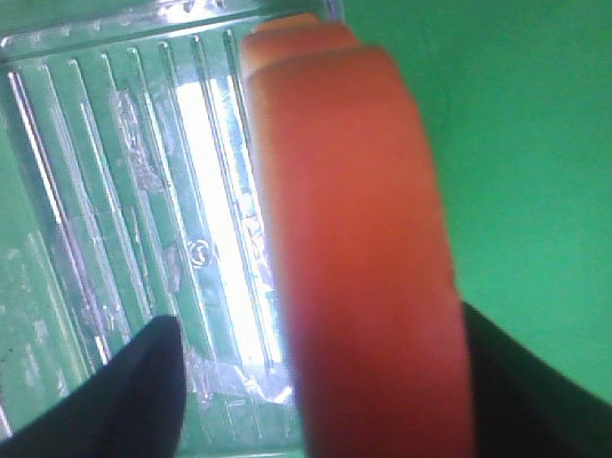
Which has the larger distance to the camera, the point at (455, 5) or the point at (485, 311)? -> The point at (485, 311)
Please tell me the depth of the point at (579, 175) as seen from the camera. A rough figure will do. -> 197 mm
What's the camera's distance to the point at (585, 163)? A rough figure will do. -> 196 mm
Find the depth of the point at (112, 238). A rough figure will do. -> 220 mm
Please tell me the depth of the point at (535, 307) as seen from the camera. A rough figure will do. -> 217 mm
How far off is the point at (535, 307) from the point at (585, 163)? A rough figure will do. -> 56 mm
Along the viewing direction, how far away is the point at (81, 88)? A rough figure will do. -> 201 mm
